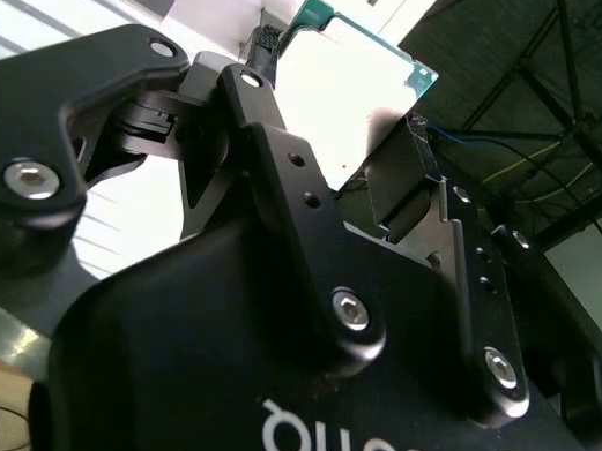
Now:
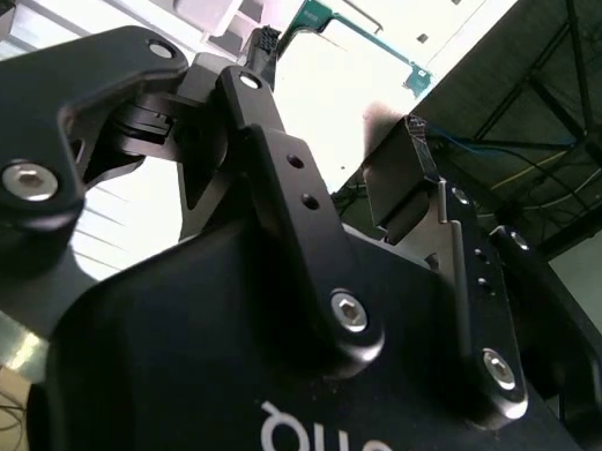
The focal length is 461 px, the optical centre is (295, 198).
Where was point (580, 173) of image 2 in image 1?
[572, 166]
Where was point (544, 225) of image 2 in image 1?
[535, 219]
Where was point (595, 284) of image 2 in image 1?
[586, 279]
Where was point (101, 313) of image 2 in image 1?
on the gripper
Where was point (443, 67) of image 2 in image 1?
[398, 33]
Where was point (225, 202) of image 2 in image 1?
on the gripper
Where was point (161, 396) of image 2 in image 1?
on the gripper
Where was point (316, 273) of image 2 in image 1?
on the gripper
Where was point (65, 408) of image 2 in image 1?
on the gripper
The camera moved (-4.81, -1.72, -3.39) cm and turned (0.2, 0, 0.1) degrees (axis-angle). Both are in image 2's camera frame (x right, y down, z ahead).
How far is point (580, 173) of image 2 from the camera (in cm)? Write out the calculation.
Same point in image 1: (572, 166)
Lens distortion: small
Without the rotation = (572, 166) rotated by (-0.2, 0, -0.1) degrees = (572, 167)
Disparity in x = 572 − 580 = -8 px, too small to triangulate
Estimated depth ≈ 155.0 cm
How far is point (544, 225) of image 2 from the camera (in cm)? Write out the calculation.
Same point in image 1: (535, 219)
Lens distortion: small
Without the rotation = (535, 219) rotated by (-0.2, 0, -0.1) degrees = (535, 220)
Disparity in x = 535 − 544 = -9 px, too small to triangulate
Estimated depth ≈ 170.1 cm
